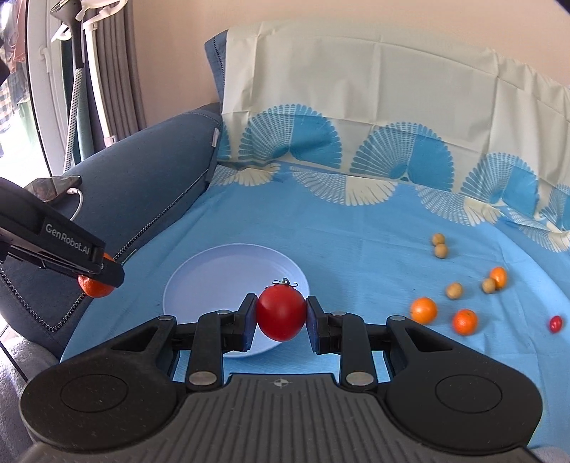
[request] What's the depth of the smaller orange fruit near (499, 277) in this frame?
[reply] Approximately 13.6 inches.
[request] Say whether the spot at (383, 59) sits closer to the lens than the red tomato near (281, 312) does. Return a boolean.
[reply] False
[request] Depth of the plate near (214, 271) from the viewer?
[reply] The camera is 15.4 inches from the plate near (214, 271).
[request] Tell me: the spot at (288, 136) or the spot at (391, 279), which is nearer the camera?
[reply] The spot at (391, 279) is nearer the lens.
[request] From where this photo was taken, how far away is the spot at (400, 26)?
[reply] I'd estimate 17.2 inches.
